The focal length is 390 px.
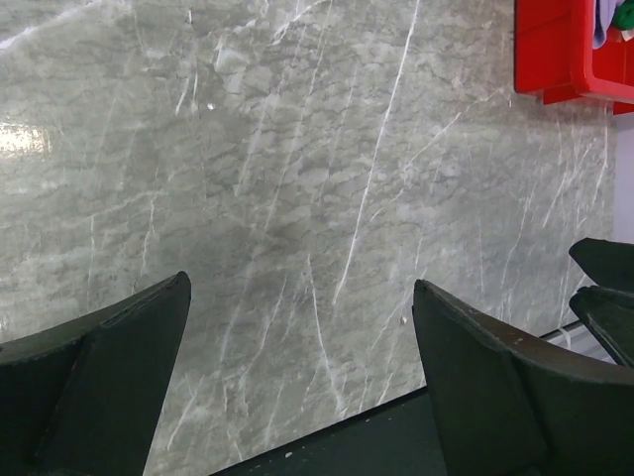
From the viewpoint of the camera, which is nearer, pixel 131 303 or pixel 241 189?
pixel 131 303

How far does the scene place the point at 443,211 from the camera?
37.4 centimetres

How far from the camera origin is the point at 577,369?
0.225 ft

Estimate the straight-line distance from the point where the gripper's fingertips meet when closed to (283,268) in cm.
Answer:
14.2

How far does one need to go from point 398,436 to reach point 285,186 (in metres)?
0.258

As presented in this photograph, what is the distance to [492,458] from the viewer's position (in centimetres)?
8.2

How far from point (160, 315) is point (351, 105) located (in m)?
0.242

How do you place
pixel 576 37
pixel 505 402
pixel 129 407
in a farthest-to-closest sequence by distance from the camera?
pixel 576 37
pixel 129 407
pixel 505 402

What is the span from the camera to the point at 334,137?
30.4 centimetres

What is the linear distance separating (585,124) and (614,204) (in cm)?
14.5

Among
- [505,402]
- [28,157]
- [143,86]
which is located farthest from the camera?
[143,86]

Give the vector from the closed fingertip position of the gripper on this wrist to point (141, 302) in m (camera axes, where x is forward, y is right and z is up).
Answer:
(-0.038, -0.044, 0.000)

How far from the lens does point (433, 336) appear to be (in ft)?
0.408

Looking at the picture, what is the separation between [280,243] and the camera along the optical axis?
11.29 inches

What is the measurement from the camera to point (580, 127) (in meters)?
0.495

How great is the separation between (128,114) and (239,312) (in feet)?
0.478

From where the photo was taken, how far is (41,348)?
7.7 cm

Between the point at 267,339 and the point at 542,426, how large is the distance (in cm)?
24.0

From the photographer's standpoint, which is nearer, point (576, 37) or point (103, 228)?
point (103, 228)

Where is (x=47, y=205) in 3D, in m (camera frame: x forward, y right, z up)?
(0.211, -0.148, 0.019)

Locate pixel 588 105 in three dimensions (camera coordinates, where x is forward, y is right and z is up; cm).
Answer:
(50.3, 35.8, 17.7)

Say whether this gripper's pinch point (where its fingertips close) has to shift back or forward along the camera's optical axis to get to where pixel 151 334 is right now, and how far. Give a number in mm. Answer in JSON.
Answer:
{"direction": "back", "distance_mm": 34}

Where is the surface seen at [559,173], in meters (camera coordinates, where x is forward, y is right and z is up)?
(0.478, 0.303, 0.084)

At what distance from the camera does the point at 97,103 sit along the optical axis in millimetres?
220

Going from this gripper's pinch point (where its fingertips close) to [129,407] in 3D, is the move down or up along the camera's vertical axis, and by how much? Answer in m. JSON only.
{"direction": "down", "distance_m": 0.027}

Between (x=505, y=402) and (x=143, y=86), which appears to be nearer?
(x=505, y=402)

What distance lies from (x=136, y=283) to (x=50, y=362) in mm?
177
